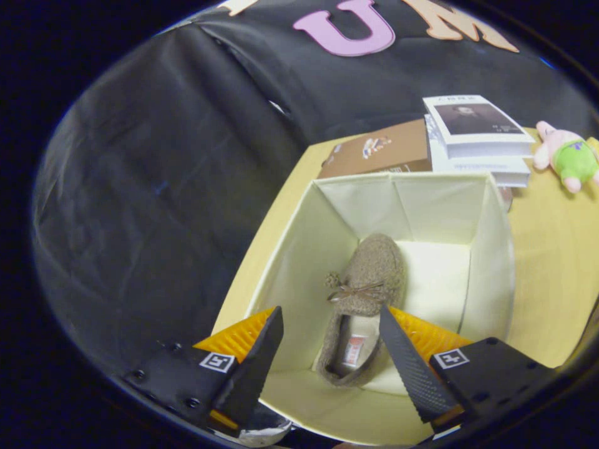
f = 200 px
closer one (the open cream fabric storage box located at (486, 249), the brown cardboard box located at (377, 153))	open cream fabric storage box
estimated depth of the surface at (261, 237) (millimeters)	600
the surface at (344, 107) farther than the surface at (430, 277) by (millimeters)	452
the surface at (211, 236) depth estimate (millimeters)	609
distance from the open cream fabric storage box located at (486, 249) to the brown cardboard box located at (377, 153) (millimeters)	317
